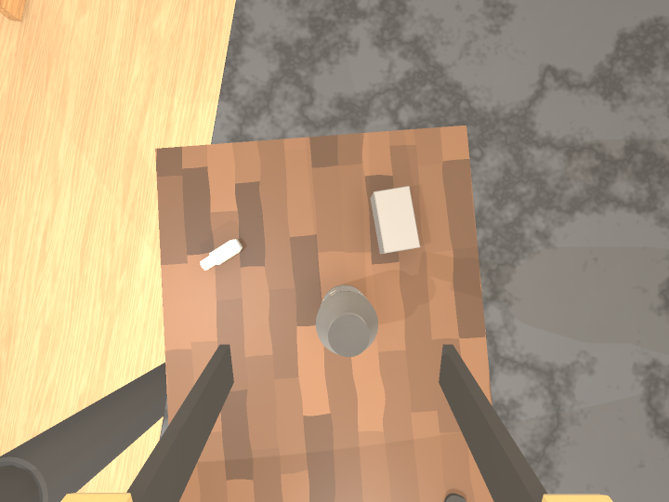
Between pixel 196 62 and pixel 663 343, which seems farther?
pixel 196 62

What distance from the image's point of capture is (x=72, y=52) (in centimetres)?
110.8

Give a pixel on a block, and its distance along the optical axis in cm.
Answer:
(395, 219), 33.2 cm

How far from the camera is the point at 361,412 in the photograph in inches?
14.15

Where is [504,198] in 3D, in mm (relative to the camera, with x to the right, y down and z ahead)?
(204, -63, 371)

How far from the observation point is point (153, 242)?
1076 mm

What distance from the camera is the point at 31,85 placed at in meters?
1.104

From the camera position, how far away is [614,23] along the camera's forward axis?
0.378 metres

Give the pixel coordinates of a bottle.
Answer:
[347,325]

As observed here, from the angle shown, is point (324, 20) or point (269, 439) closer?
point (269, 439)

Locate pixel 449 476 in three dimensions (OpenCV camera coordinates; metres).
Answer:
(0.133, 0.260, 0.355)

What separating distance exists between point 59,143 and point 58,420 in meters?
0.964

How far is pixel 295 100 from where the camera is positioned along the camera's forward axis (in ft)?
1.240

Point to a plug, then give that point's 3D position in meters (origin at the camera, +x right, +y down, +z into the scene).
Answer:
(221,254), at (-0.130, 0.004, 0.355)

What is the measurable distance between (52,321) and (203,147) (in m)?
1.135

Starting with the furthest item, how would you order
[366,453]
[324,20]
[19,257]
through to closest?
[19,257] → [324,20] → [366,453]

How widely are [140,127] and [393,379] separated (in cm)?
120.8

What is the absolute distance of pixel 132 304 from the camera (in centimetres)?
106.8

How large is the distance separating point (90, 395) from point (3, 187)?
0.797 m

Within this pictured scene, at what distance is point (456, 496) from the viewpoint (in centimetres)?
35.1
